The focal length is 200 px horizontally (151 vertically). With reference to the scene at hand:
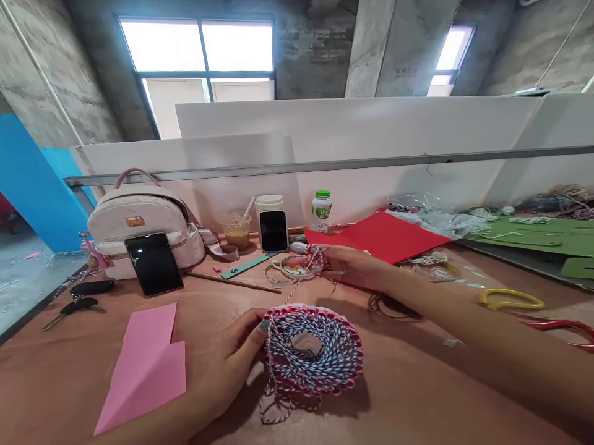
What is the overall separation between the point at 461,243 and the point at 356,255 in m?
0.513

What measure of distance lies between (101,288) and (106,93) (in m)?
3.517

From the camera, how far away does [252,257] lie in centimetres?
52.1

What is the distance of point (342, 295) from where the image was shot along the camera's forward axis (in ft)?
1.358

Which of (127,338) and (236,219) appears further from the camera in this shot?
(236,219)

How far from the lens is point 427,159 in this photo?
730 mm

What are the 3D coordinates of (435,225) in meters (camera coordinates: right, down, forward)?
(0.394, 0.011, 0.676)

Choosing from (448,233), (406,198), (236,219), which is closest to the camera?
(236,219)

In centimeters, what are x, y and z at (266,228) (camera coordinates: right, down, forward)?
(-18.5, 4.4, 111.2)

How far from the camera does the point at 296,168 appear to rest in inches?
22.17

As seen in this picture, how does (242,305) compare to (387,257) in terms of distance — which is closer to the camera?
(242,305)

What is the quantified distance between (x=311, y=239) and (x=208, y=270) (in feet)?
1.032

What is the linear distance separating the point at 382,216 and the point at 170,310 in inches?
26.82

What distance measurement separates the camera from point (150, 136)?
2.892m

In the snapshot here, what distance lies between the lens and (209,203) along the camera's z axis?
594 millimetres

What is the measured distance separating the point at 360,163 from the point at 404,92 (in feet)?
6.007

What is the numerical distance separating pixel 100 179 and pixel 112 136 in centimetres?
312.3

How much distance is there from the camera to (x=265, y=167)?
547 mm

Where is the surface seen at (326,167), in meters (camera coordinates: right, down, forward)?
(0.077, -0.210, 0.590)

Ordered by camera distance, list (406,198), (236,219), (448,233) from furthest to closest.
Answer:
1. (406,198)
2. (448,233)
3. (236,219)

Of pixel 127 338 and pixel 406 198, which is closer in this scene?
pixel 127 338

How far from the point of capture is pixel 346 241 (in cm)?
64.1

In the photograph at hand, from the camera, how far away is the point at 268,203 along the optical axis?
0.546m
